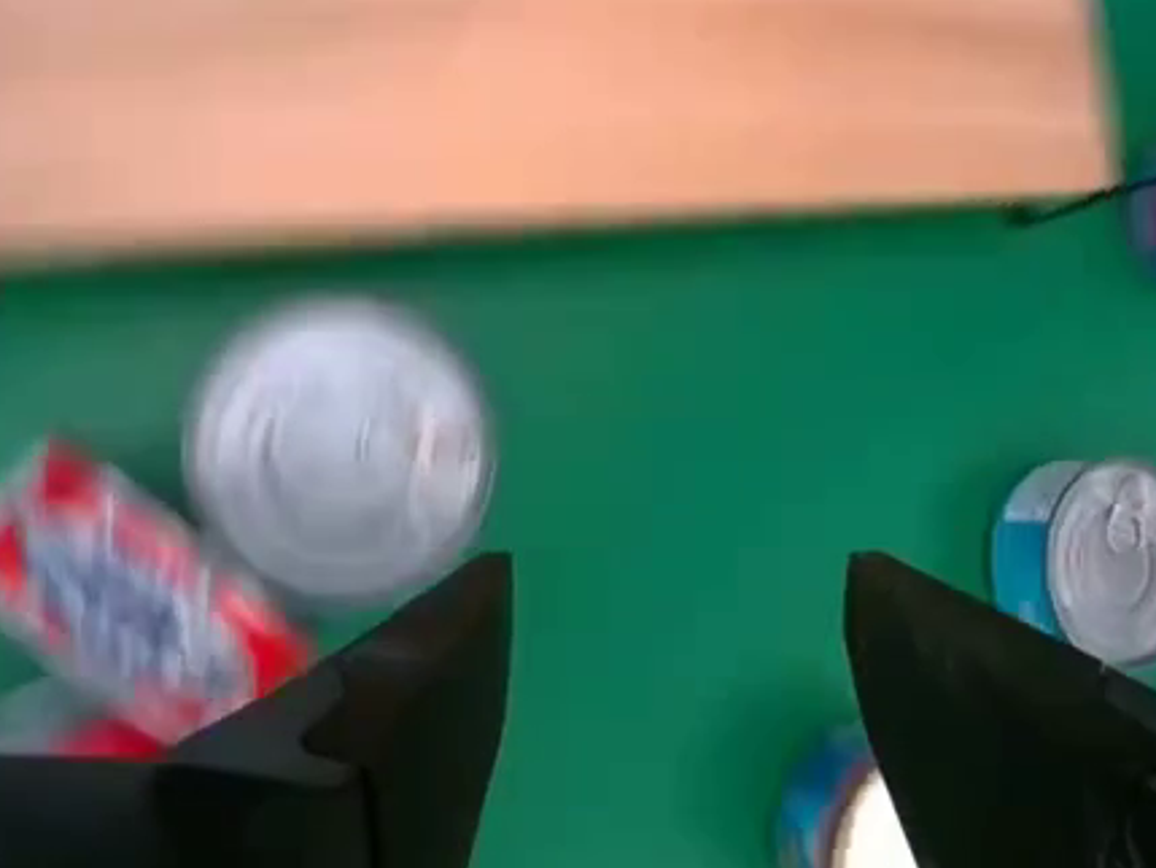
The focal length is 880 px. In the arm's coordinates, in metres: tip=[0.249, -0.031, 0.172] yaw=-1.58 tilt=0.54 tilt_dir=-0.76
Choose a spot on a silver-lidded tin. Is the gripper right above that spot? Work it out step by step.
Silver-lidded tin: pixel (338, 451)
Going straight down, the gripper lands at: (409, 519)
Offset right in the picture ~ -0.020 m
Offset up in the picture ~ 0.020 m
Picture right, in the arm's axes = (cos(yaw), sin(yaw)) = (cos(-1.58), sin(-1.58)) = (-0.009, -1.000)
Picture up, in the arm's axes = (-sin(yaw), cos(yaw)) = (1.000, -0.009)
Move = offset right * picture right + offset up * picture up = -0.020 * (-0.009, -1.000) + 0.020 * (1.000, -0.009) = (0.020, 0.020) m
New position = tip + move = (0.249, -0.031) + (0.020, 0.020) = (0.269, -0.011) m
Length of the move = sqrt(0.020**2 + 0.020**2) = 0.028 m
Lined up (within 0.02 m)? 0.028 >= 0.02, so no
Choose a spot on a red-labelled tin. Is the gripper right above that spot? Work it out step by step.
Red-labelled tin: pixel (122, 591)
Going straight down, the gripper lands at: (409, 519)
Offset right in the picture ~ -0.072 m
Offset up in the picture ~ -0.012 m
Picture right, in the arm's axes = (cos(yaw), sin(yaw)) = (cos(-1.58), sin(-1.58)) = (-0.009, -1.000)
Picture up, in the arm's axes = (-sin(yaw), cos(yaw)) = (1.000, -0.009)
Move = offset right * picture right + offset up * picture up = -0.072 * (-0.009, -1.000) + (-0.012) * (1.000, -0.009) = (-0.011, 0.072) m
New position = tip + move = (0.249, -0.031) + (-0.011, 0.072) = (0.238, 0.041) m
Length of the move = sqrt((-0.011)**2 + 0.072**2) = 0.073 m
Lined up (within 0.02 m)? 0.073 >= 0.02, so no
